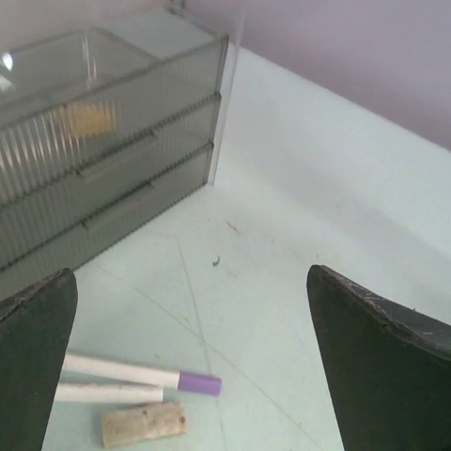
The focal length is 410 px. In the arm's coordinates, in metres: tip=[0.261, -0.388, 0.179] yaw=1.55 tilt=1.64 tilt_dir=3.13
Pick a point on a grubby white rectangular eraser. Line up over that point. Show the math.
Grubby white rectangular eraser: pixel (146, 423)
Where the gripper would land: (165, 418)
Error right in the image ~ -0.012 m
Error up in the image ~ -0.003 m
Image right, in the arm's axes = (cos(yaw), sin(yaw)) = (cos(1.55), sin(1.55)) = (0.021, 1.000)
Image up, in the arm's axes = (-sin(yaw), cos(yaw)) = (-1.000, 0.021)
Move = error right * image right + error up * image up = -0.012 * (0.021, 1.000) + (-0.003) * (-1.000, 0.021) = (0.003, -0.012) m
Goal = tip + move = (0.261, -0.388) + (0.003, -0.012) = (0.264, -0.400) m
Length of the move = sqrt(0.003**2 + (-0.012)**2) = 0.012 m
Already lined up (within 0.02 m)? 0.012 < 0.02, so yes
